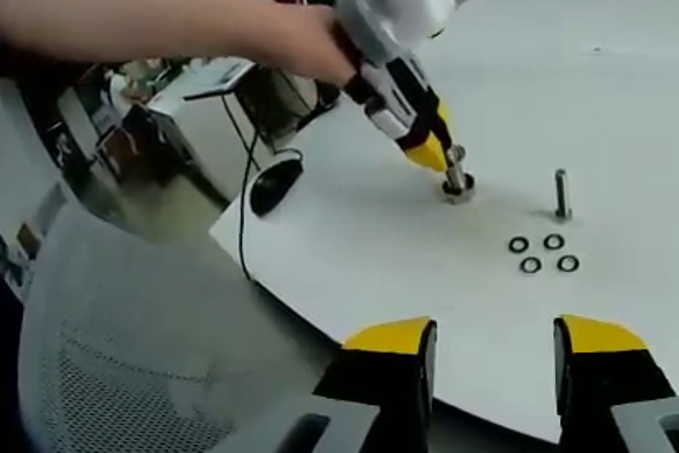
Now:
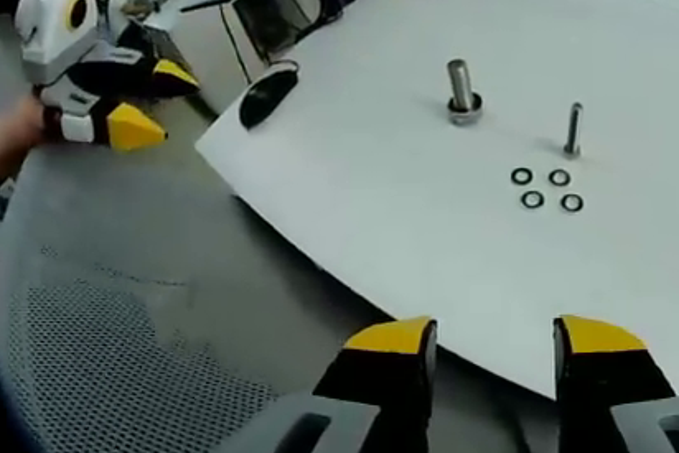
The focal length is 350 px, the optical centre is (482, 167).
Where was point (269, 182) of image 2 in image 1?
[283, 267]
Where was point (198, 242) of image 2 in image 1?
[218, 324]
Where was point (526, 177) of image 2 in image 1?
[522, 245]
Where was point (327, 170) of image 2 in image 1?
[337, 254]
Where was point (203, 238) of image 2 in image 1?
[223, 319]
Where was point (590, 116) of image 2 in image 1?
[577, 177]
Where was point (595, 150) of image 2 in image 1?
[586, 210]
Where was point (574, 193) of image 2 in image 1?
[569, 254]
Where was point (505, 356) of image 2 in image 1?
[516, 411]
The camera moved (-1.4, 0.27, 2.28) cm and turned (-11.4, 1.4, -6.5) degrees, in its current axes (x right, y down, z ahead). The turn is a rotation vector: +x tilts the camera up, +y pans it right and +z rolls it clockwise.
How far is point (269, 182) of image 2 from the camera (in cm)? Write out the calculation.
Same point in image 1: (283, 267)
Lens distortion: too large to triangulate
Estimated depth ≈ 34.4 cm
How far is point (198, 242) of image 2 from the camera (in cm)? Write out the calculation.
Same point in image 1: (218, 324)
Lens distortion: too large to triangulate
Estimated depth ≈ 30.7 cm
